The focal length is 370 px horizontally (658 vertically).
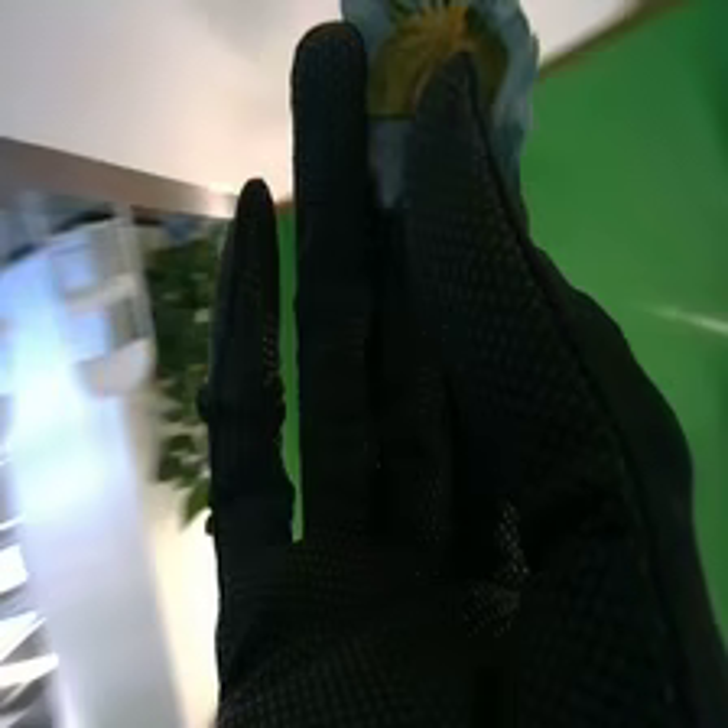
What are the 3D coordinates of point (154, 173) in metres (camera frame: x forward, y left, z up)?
(0.204, 0.119, 0.059)

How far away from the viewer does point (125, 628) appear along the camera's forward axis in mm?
2657

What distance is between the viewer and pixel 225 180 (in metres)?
0.253

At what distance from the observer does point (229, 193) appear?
270 mm

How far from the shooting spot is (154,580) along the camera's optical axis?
2.627 m

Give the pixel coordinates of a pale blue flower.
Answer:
(424, 43)

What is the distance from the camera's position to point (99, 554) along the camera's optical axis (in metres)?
2.624

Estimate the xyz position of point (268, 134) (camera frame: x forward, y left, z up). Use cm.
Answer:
(22.5, 6.1, 7.9)

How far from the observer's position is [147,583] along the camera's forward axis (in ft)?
8.628

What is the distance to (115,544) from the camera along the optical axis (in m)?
2.617

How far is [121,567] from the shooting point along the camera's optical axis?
2.628 meters
